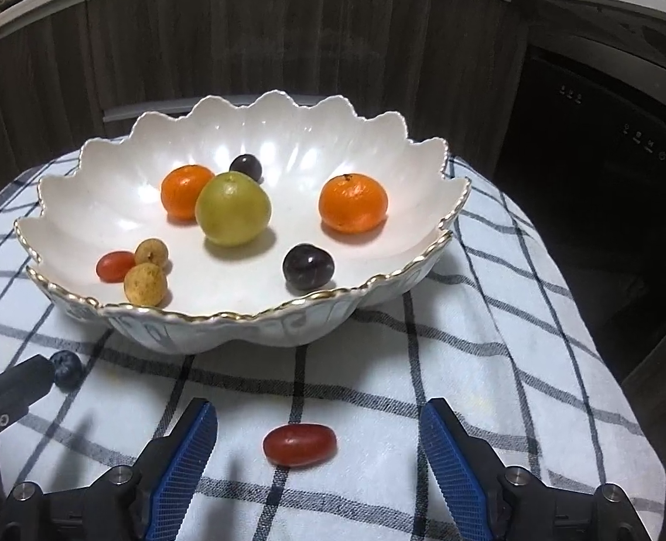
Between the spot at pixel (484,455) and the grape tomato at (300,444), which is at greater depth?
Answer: It's the grape tomato at (300,444).
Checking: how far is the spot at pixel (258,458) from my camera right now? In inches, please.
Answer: Around 5.4 in.
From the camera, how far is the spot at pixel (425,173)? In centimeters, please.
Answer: 23.6 cm from the camera.
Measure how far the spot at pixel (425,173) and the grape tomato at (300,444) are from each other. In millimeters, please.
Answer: approx 188 mm
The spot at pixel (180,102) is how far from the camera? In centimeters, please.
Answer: Somewhere near 72.3 cm.
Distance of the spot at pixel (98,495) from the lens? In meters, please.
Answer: I'd estimate 0.057 m.
